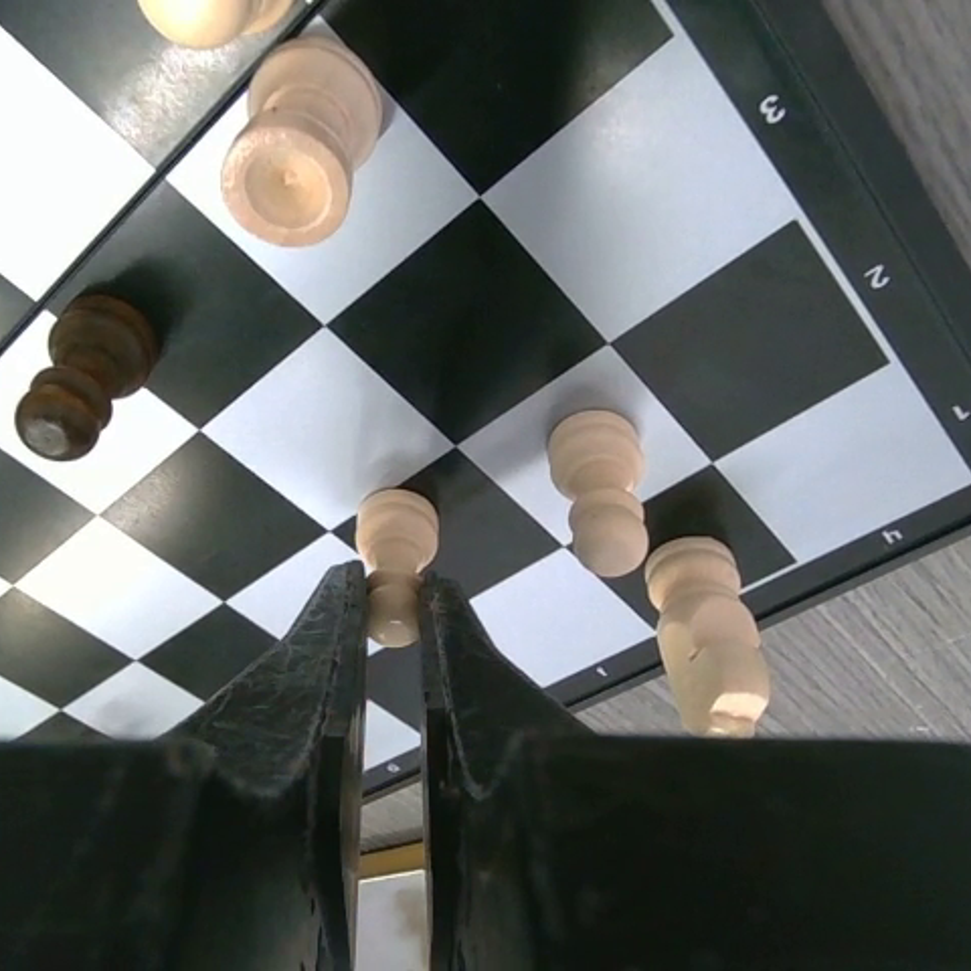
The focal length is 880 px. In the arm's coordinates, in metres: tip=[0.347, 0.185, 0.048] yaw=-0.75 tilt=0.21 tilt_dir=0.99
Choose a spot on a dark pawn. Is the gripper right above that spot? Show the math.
Dark pawn: pixel (100, 334)
Spot straight below the gripper: (399, 513)
Error right in the picture ≈ -0.045 m
Error up in the picture ≈ 0.042 m
Picture right, in the arm's axes = (cos(yaw), sin(yaw)) = (cos(-0.75), sin(-0.75)) = (0.732, -0.682)
Picture up, in the arm's axes = (-sin(yaw), cos(yaw)) = (0.682, 0.732)
Move = error right · picture right + error up · picture up = -0.045 · (0.732, -0.682) + 0.042 · (0.682, 0.732) = (-0.004, 0.061) m
Goal = tip + move = (0.347, 0.185) + (-0.004, 0.061) = (0.343, 0.246) m
Length of the move = √((-0.004)² + 0.061²) = 0.061 m
Lined up (within 0.02 m)? 0.061 ≥ 0.02, so no
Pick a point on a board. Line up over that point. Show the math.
Board: pixel (642, 241)
Spot straight below the gripper: (399, 513)
Error right in the picture ≈ 0.036 m
Error up in the picture ≈ 0.055 m
Picture right, in the arm's axes = (cos(yaw), sin(yaw)) = (cos(-0.75), sin(-0.75)) = (0.732, -0.682)
Picture up, in the arm's axes = (-sin(yaw), cos(yaw)) = (0.682, 0.732)
Move = error right · picture right + error up · picture up = 0.036 · (0.732, -0.682) + 0.055 · (0.682, 0.732) = (0.064, 0.016) m
Goal = tip + move = (0.347, 0.185) + (0.064, 0.016) = (0.411, 0.201) m
Length of the move = √(0.064² + 0.016²) = 0.066 m
Already lined up (within 0.02 m)? 0.066 ≥ 0.02, so no
